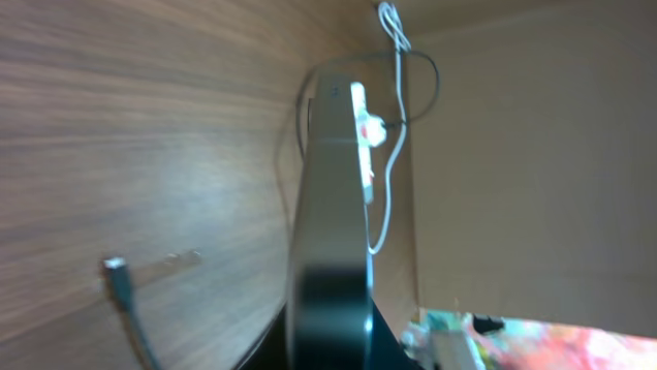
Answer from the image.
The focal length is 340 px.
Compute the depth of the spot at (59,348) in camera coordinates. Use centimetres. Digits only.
20.5
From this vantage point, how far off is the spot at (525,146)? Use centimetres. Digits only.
79.9
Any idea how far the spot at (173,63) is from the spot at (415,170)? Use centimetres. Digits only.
75.1
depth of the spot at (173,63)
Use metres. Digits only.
0.279
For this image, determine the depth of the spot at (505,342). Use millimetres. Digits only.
2266
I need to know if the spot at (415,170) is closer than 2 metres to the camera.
Yes
